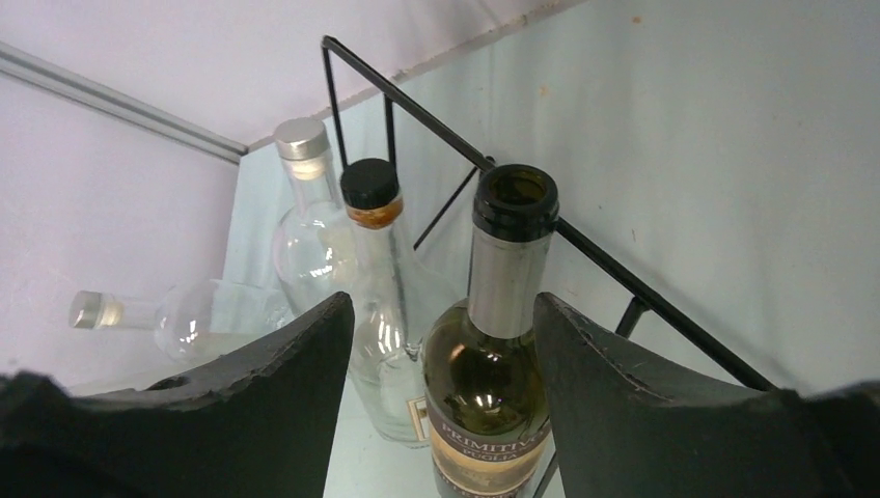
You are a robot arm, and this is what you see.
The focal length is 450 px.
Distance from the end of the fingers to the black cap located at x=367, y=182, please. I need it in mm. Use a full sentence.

The straight-line distance between the gripper tips and the black cap located at x=367, y=182 is 88mm.

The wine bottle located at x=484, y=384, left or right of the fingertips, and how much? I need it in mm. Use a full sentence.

Relative to the jaws, the side-to-side position of the wine bottle located at x=484, y=384 is 19mm right.

